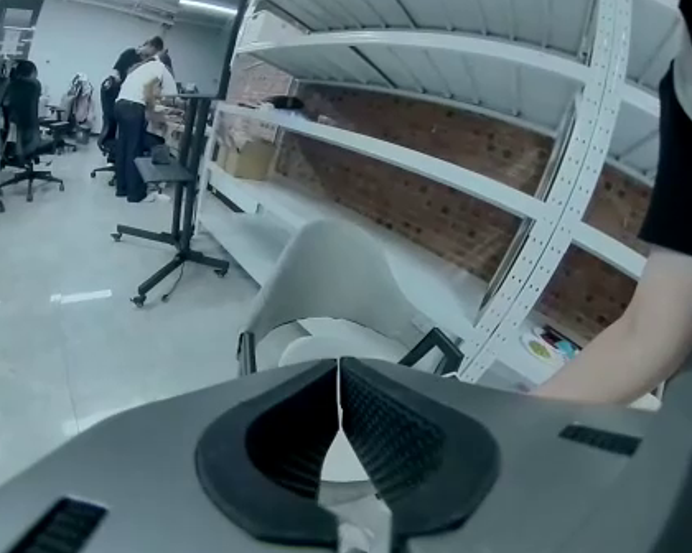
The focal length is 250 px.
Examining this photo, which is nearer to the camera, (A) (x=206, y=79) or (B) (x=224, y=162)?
(A) (x=206, y=79)

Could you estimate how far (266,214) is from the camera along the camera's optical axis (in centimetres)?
219.3

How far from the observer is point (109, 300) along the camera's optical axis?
3.237ft

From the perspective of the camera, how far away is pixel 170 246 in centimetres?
154.0

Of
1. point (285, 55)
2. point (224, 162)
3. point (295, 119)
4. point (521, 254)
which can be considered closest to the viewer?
point (521, 254)

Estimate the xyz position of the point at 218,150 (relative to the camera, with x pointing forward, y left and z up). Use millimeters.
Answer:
(1537, 937, 904)

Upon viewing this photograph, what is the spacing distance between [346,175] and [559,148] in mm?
1273

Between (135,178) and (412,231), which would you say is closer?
(412,231)

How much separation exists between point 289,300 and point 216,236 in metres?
1.295

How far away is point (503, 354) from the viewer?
2.321ft

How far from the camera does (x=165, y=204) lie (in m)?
2.026

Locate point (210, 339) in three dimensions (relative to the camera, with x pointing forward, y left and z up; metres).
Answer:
(1.102, 0.647, -0.319)

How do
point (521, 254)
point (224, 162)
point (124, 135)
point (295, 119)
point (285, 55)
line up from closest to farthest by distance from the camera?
point (521, 254), point (295, 119), point (285, 55), point (224, 162), point (124, 135)

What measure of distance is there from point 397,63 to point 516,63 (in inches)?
24.44

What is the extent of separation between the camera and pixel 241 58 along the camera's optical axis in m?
1.323

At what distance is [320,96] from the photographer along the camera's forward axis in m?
1.605

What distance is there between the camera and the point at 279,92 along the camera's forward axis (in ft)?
6.198

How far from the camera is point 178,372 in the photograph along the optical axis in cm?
90.4

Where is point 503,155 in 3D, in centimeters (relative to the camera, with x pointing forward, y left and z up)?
(107.1, -82.5, 60.3)

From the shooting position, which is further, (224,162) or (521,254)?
(224,162)

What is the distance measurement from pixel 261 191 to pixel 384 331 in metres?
1.040

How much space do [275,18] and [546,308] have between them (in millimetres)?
2279

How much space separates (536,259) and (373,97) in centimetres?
142.6
